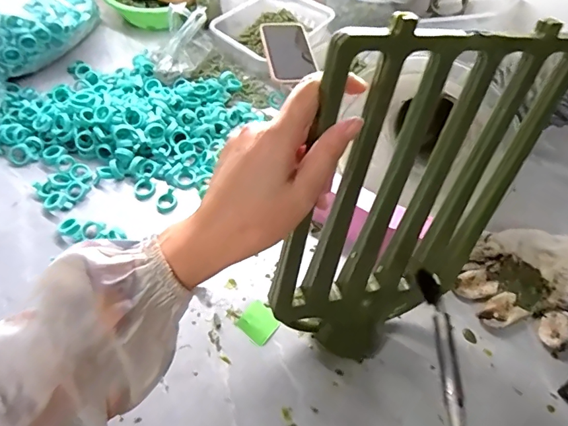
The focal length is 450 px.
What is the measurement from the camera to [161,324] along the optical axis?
0.290 m

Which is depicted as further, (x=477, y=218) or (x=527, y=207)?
(x=527, y=207)

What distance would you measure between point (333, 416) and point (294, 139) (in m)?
0.314

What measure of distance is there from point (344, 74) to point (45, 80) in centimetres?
67.9

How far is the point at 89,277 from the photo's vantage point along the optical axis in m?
0.267

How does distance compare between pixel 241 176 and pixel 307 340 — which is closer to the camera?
pixel 241 176

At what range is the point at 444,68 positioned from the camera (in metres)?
0.298

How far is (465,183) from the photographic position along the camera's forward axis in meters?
0.389

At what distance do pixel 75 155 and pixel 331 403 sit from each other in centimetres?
48.6

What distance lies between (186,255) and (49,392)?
0.399ft

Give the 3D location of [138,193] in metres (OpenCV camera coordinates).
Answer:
(-0.205, -0.028, 0.614)

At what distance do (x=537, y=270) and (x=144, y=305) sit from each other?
502mm

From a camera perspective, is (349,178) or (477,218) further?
(477,218)

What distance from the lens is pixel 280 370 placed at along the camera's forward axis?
0.481 m

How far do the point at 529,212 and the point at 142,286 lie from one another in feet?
1.882

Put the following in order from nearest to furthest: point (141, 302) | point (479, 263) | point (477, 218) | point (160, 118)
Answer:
1. point (141, 302)
2. point (477, 218)
3. point (479, 263)
4. point (160, 118)

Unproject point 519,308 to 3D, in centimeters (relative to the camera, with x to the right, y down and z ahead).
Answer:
(27.2, 11.0, 53.5)

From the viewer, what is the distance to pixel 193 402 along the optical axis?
1.482 feet

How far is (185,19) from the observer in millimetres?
730

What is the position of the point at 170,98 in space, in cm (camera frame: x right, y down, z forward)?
(-17.6, -17.7, 67.6)

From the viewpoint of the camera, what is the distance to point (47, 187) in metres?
0.592

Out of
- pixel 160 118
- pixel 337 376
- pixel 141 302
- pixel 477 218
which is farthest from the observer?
pixel 160 118

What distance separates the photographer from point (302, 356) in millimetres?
493
